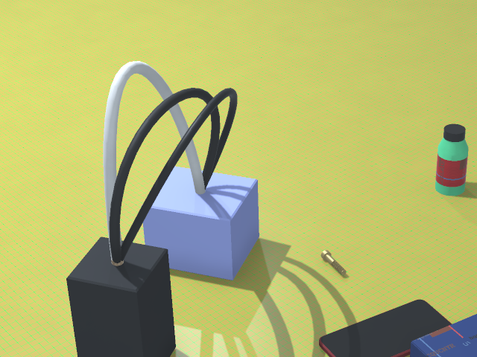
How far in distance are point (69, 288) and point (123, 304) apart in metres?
0.06

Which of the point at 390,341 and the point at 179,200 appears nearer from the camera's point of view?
the point at 390,341

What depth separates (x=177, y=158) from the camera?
1104mm

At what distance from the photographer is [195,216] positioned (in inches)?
52.32

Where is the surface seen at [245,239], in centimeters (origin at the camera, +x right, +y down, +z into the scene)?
(0.9, 8.0, 138.7)

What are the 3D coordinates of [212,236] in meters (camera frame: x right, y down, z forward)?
(-0.033, 0.073, 1.336)

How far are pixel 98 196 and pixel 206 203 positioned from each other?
0.26m

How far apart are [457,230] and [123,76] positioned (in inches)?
22.37

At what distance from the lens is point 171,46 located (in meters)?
2.00

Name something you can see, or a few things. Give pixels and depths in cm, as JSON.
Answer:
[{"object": "phone", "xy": [384, 332], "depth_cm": 125.2}]

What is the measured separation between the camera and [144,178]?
159.0 centimetres

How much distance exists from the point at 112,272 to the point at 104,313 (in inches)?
1.79

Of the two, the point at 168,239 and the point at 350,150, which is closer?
the point at 168,239

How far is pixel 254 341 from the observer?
4.134ft

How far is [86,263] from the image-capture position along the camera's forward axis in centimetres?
115.7

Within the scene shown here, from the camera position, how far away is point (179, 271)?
1386mm

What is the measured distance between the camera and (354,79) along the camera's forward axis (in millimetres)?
1855

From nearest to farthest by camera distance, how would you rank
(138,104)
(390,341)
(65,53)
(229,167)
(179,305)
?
1. (390,341)
2. (179,305)
3. (229,167)
4. (138,104)
5. (65,53)
